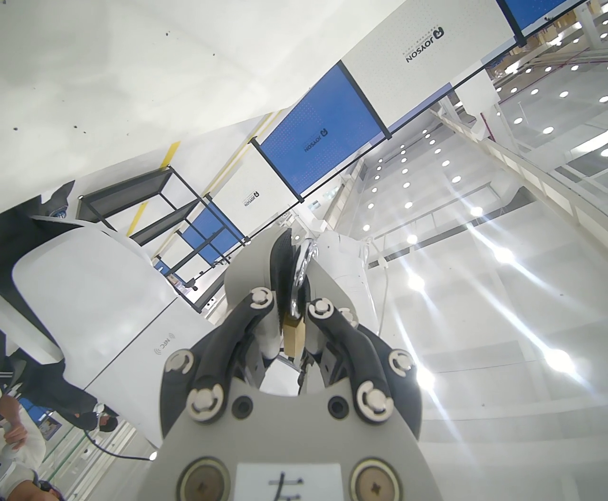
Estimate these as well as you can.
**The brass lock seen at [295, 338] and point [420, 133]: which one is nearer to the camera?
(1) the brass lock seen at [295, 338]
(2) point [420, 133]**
1

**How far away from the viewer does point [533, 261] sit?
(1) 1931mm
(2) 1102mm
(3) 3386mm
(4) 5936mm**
4

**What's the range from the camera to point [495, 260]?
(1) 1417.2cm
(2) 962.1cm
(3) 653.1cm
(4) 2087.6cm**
3

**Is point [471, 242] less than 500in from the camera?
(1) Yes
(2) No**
1

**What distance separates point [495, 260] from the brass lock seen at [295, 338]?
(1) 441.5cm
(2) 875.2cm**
2

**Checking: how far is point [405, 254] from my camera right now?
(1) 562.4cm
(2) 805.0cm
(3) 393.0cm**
2

